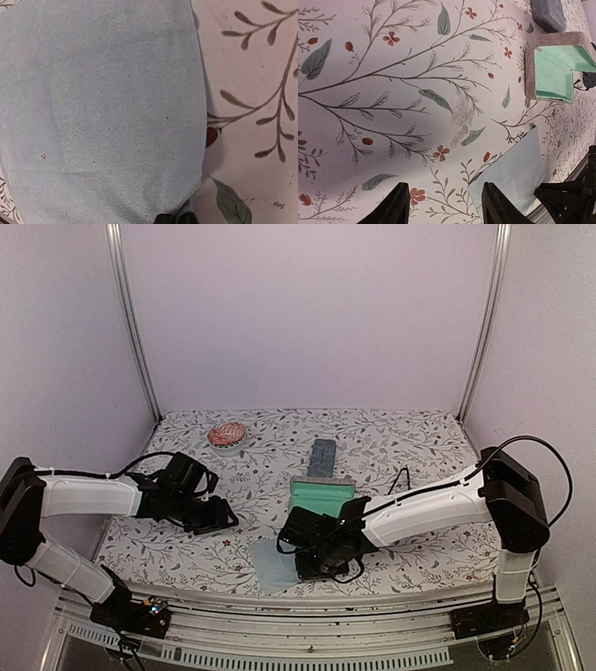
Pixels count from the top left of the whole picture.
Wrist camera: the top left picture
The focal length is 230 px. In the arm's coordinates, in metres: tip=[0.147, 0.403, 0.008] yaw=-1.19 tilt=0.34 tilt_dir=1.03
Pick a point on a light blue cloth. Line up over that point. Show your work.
Light blue cloth: pixel (91, 105)
Where the gripper would land: (176, 222)
Gap right in the image ≈ -0.035 m
Gap up in the image ≈ 0.052 m
Image right, in the arm's axes = (cos(yaw), sin(yaw)) = (cos(-1.19), sin(-1.19)) = (0.372, -0.928)
Image up, in the arm's axes = (-sin(yaw), cos(yaw)) = (0.928, 0.372)
Move = gap right × image right + gap up × image up = -0.035 × (0.372, -0.928) + 0.052 × (0.928, 0.372) = (0.035, 0.052) m
Goal = tip + move = (0.147, 0.403) + (0.035, 0.052) = (0.182, 0.455) m
Length of the move = √(0.035² + 0.052²) = 0.063 m
Lined up before the move (within 0.02 m)? 0.063 ≥ 0.02, so no
